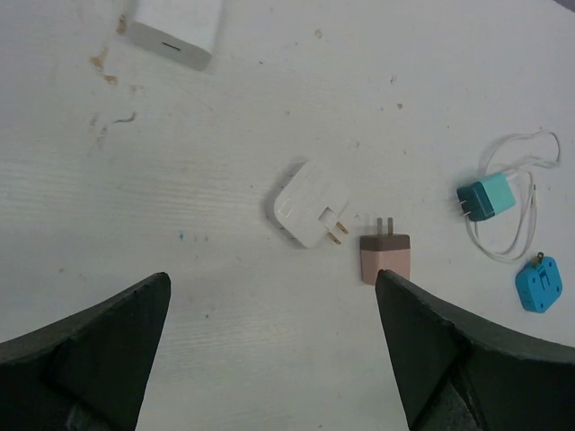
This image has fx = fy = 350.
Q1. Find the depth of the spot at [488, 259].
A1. Approximately 40.7 cm.

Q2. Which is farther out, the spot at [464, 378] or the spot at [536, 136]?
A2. The spot at [536, 136].

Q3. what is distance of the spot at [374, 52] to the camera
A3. Approximately 34.0 cm.

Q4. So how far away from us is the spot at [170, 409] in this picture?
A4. Approximately 25.0 cm.

